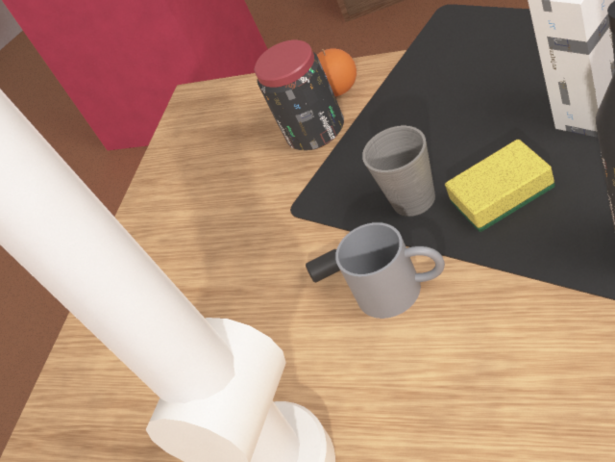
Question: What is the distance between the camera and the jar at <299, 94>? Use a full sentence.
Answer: The range from the camera to the jar at <299, 94> is 1.142 m.

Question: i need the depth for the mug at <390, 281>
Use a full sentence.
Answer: Looking through the camera, the mug at <390, 281> is about 0.936 m away.

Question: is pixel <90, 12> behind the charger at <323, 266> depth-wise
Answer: yes

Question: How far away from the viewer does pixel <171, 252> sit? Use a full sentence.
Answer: From the lens, pixel <171, 252> is about 1.178 m away.

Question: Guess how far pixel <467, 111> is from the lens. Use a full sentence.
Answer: Measured from the camera, pixel <467, 111> is 1.151 m away.

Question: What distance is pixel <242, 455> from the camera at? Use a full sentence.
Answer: As far as I can tell, pixel <242, 455> is 0.749 m from the camera.

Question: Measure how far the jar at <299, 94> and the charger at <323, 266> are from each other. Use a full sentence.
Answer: The Euclidean distance from the jar at <299, 94> to the charger at <323, 266> measures 0.245 m.

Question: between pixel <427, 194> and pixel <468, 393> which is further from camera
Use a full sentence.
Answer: When pixel <427, 194> and pixel <468, 393> are compared by camera distance, the farther is pixel <427, 194>.

